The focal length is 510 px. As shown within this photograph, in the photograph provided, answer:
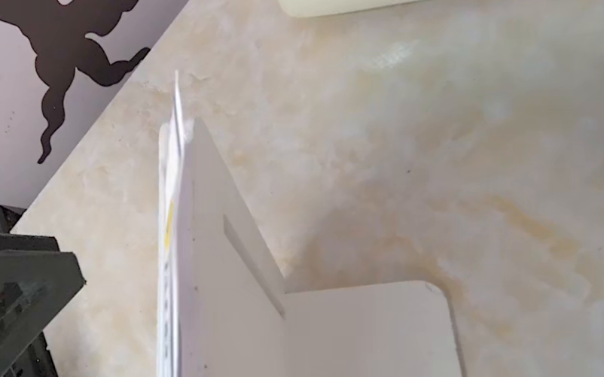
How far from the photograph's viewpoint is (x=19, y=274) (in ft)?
0.58

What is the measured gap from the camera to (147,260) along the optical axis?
0.42 meters

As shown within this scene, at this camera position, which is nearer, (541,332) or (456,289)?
(541,332)

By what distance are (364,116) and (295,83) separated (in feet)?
0.22

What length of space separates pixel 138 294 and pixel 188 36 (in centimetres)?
24.1

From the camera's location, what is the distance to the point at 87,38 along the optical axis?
53.0 centimetres

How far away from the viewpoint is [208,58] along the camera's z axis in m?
0.47

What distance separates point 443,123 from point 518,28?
6.5 cm

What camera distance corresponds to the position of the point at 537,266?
31.0 cm

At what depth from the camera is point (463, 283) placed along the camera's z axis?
32.0cm

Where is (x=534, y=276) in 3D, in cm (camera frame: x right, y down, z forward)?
(11.8, 4.6, 30.8)

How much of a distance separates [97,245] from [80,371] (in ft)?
0.37

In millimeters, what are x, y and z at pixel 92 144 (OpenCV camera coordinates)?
(-224, -45, 510)

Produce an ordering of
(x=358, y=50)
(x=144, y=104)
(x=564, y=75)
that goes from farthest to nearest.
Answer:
(x=144, y=104)
(x=358, y=50)
(x=564, y=75)

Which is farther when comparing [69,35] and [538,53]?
[69,35]

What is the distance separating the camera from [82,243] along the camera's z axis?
18.40 inches

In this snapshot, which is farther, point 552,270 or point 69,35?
point 69,35

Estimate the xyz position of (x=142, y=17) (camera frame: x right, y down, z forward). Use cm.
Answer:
(-18.1, -17.9, 56.0)

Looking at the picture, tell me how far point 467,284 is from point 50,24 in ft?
1.47

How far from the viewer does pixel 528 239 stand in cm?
31.6

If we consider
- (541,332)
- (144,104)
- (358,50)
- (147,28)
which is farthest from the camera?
(147,28)

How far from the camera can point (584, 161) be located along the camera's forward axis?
1.053 feet

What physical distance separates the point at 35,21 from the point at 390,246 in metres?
0.40
